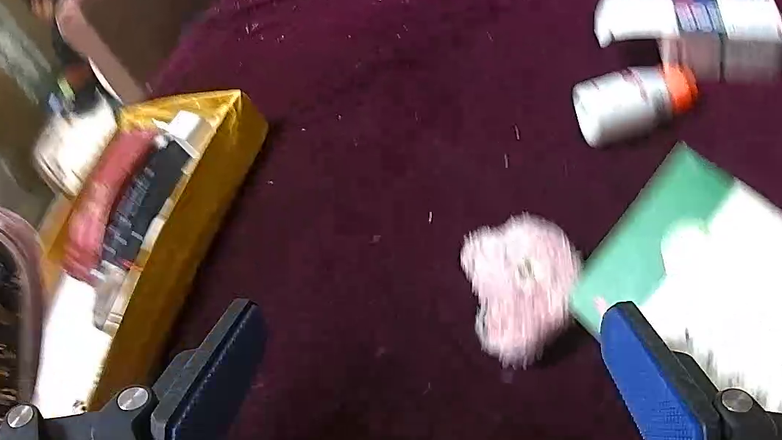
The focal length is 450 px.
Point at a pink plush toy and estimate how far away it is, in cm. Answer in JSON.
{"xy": [523, 266], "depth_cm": 17.9}
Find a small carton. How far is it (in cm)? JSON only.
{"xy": [724, 30], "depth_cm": 20.4}
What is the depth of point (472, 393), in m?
0.182
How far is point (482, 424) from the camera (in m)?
0.172
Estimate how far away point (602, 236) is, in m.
0.203
